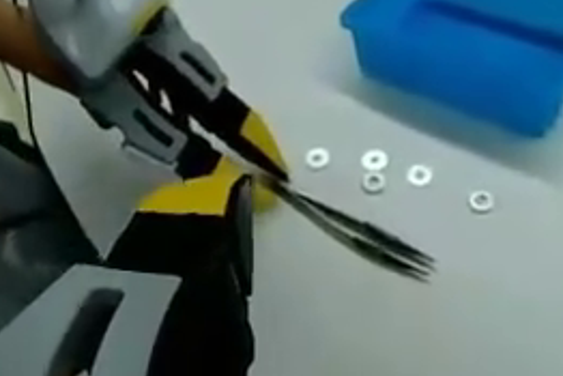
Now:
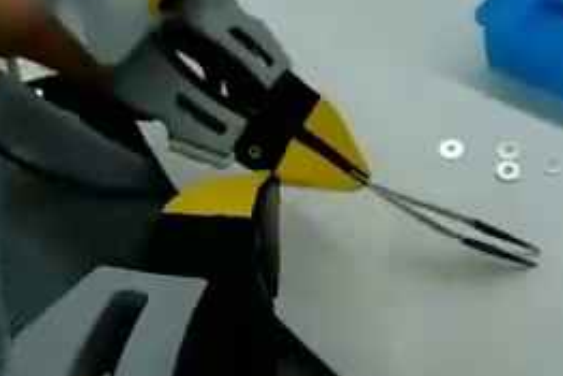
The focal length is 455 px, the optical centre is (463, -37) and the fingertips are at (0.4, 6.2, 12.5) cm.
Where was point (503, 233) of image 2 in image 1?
[397, 242]
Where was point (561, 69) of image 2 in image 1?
[429, 75]
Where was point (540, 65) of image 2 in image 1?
[413, 70]
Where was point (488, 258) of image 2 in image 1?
[385, 268]
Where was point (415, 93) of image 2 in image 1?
[285, 100]
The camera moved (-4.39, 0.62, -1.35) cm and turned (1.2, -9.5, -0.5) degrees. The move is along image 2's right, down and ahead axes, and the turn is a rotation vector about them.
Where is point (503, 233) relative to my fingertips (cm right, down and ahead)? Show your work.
Same point in image 1: (397, 242)
Lens distortion: too large to triangulate
Depth by eye ≈ 22.8 cm
Right of the camera ≈ 2.3 cm
Down from the camera ≈ 15.5 cm
Offset = (right, down, depth) - fingertips = (2.3, 15.5, 22.8) - (0.4, 6.2, 12.5) = (1.9, 9.3, 10.3) cm
Between the fingers? no
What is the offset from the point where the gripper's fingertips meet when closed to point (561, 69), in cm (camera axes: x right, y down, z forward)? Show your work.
Same point in image 1: (429, 75)
Lens distortion: too large to triangulate
Depth by eye ≈ 31.6 cm
Right of the camera ≈ 7.1 cm
Down from the camera ≈ 7.7 cm
Offset = (right, down, depth) - fingertips = (7.1, 7.7, 31.6) - (0.4, 6.2, 12.5) = (6.7, 1.5, 19.1) cm
Between the fingers? no
